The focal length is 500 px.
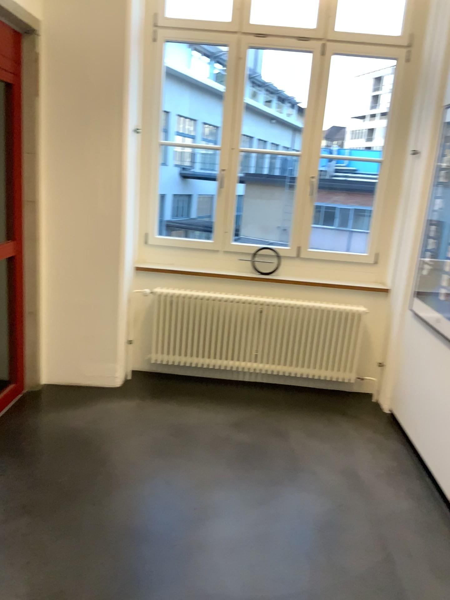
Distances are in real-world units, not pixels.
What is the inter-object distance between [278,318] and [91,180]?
1.69 m

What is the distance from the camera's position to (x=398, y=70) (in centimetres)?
372

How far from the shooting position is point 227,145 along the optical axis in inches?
152

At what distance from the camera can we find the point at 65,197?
11.3ft

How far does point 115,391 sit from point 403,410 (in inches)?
80.7

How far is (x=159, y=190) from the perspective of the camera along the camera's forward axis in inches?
157

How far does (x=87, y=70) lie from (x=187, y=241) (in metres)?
1.48

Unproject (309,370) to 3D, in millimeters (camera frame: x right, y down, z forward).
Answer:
(667, 602, 3906)

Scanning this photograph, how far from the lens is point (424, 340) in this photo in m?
3.10

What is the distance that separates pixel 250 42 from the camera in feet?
12.1

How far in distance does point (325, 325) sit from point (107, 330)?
5.38 ft

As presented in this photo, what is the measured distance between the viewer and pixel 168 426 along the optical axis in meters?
3.25

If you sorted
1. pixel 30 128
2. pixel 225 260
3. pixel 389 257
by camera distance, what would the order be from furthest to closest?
pixel 225 260 → pixel 389 257 → pixel 30 128

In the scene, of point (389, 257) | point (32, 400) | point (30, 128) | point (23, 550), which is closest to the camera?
point (23, 550)

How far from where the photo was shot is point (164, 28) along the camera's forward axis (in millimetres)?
3607

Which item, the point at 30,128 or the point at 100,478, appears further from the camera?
the point at 30,128

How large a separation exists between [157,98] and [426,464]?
10.3ft

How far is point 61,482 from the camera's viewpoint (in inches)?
101

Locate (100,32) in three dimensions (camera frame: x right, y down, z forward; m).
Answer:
(-0.79, -1.67, 3.21)

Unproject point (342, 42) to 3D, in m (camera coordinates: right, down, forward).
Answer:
(0.86, -1.83, 3.63)

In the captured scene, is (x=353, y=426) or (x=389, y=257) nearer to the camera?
(x=353, y=426)

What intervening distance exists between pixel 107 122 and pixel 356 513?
9.19 feet

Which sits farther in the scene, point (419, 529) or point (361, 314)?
point (361, 314)
